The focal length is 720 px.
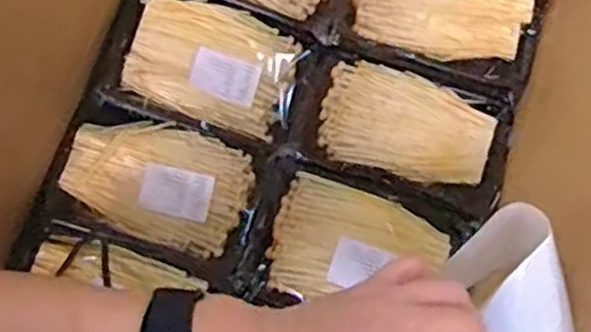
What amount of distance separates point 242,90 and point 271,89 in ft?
0.09

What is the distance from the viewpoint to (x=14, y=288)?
14.97 inches

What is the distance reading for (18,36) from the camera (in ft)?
1.64

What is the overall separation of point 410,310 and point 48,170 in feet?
1.26

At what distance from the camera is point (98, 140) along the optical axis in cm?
63.1

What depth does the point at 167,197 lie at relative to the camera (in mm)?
628

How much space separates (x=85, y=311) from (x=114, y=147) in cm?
27.4

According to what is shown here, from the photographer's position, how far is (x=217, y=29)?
660mm

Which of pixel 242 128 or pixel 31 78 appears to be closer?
pixel 31 78

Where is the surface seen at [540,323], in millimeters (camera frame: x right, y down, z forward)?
(133, 85, 407)

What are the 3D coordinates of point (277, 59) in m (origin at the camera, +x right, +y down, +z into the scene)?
(-0.017, -0.099, 0.671)

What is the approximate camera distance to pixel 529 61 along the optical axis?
67.4 centimetres

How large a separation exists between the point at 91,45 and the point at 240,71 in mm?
135

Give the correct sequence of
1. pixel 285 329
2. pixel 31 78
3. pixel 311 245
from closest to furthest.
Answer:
pixel 285 329 < pixel 31 78 < pixel 311 245

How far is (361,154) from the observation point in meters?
0.65

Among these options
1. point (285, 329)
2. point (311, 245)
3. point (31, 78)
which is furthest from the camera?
point (311, 245)

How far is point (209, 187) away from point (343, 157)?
121 mm

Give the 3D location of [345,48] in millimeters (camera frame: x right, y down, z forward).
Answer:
(47, -110, 677)

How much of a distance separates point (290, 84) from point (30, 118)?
0.780ft

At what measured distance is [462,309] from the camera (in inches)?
14.70

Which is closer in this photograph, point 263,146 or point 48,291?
point 48,291

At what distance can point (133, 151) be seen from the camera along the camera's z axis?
633 mm

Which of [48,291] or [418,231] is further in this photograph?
[418,231]
